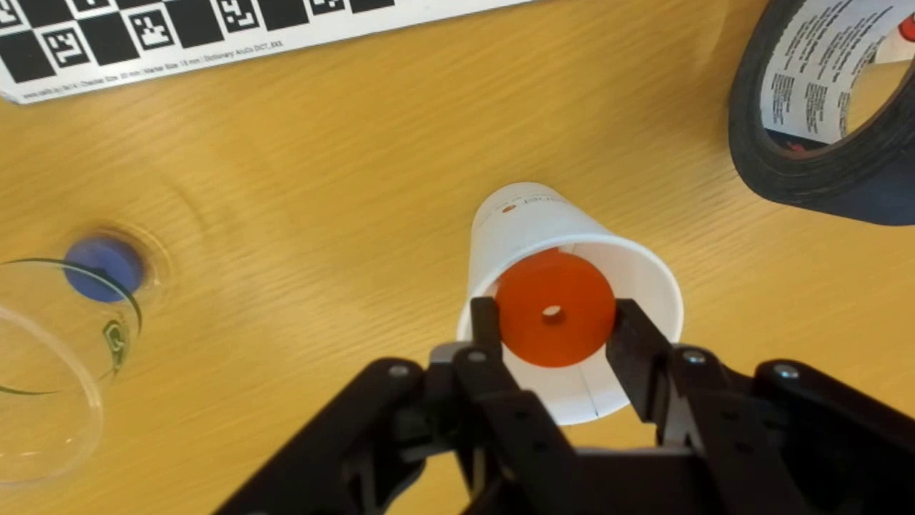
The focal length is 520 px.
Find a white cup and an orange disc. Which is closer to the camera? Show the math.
White cup: pixel (589, 394), depth ≈ 22.0 cm
Orange disc: pixel (554, 294), depth ≈ 16.1 cm
Comparison: 16.1 < 22.0
Closer to the camera: orange disc
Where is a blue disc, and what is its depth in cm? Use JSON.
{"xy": [100, 252], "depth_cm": 27.8}
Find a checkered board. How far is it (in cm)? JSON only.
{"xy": [81, 45], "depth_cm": 23.7}
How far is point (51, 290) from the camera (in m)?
0.273
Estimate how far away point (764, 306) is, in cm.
33.6
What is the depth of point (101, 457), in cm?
35.9
